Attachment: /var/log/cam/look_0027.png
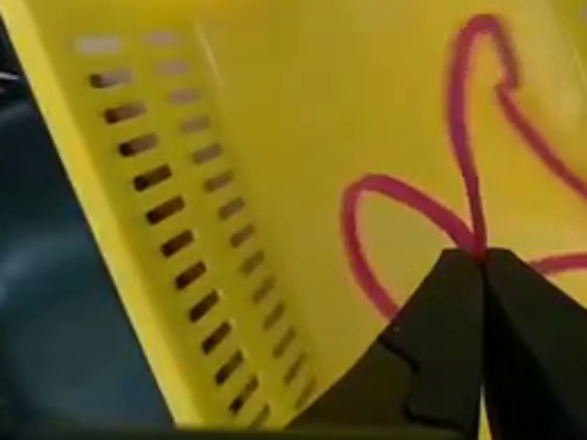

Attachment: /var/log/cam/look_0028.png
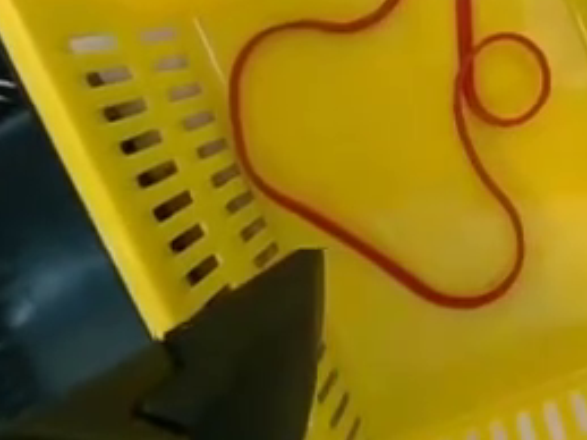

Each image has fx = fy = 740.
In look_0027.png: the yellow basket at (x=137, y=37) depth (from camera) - 160 millimeters
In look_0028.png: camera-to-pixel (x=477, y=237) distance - 179 millimeters
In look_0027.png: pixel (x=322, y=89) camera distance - 179 millimeters
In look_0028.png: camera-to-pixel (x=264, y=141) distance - 183 millimeters
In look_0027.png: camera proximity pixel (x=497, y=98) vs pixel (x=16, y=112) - pixel (x=497, y=98)
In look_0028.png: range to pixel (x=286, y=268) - 99 millimeters
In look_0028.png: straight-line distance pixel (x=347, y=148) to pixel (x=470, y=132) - 30 millimeters
